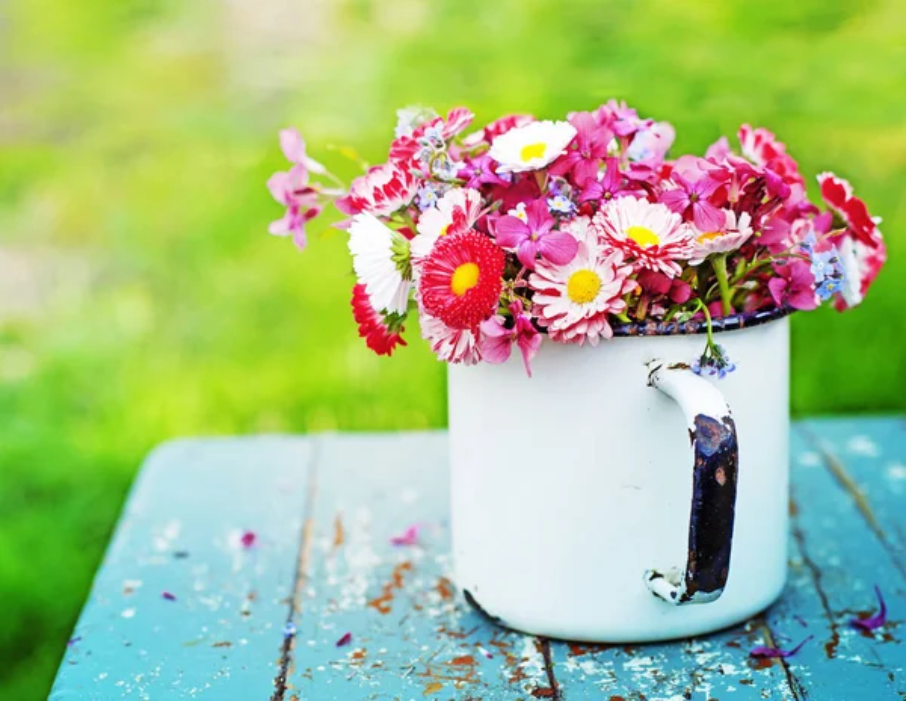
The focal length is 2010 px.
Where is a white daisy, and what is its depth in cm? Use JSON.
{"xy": [381, 263], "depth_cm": 51.6}
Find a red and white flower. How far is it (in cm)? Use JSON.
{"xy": [582, 293], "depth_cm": 50.5}
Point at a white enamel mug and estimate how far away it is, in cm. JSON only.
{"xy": [624, 485], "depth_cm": 52.8}
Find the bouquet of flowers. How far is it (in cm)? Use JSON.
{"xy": [576, 231], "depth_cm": 51.3}
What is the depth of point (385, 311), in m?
0.525
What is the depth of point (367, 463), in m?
0.708
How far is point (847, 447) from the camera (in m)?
0.709
